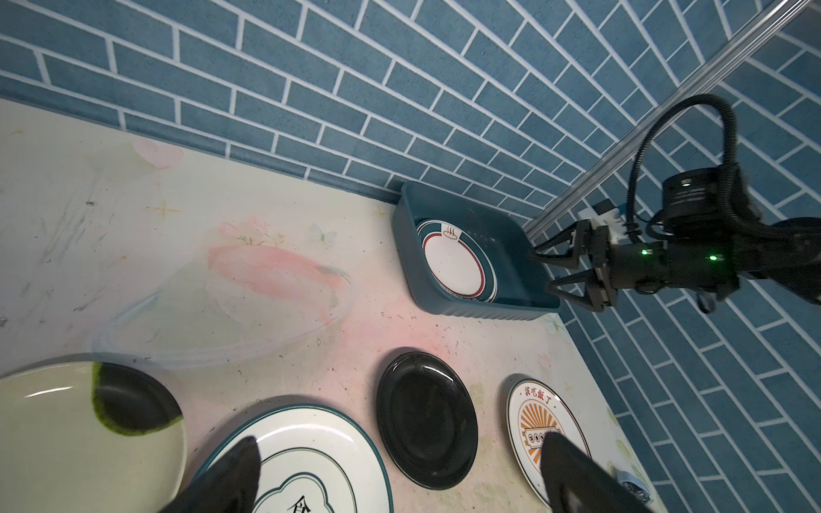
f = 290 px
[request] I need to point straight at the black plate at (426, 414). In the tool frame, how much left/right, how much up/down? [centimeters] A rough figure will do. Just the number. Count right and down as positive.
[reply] (4, 22)
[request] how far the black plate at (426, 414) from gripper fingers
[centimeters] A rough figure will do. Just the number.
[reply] 30
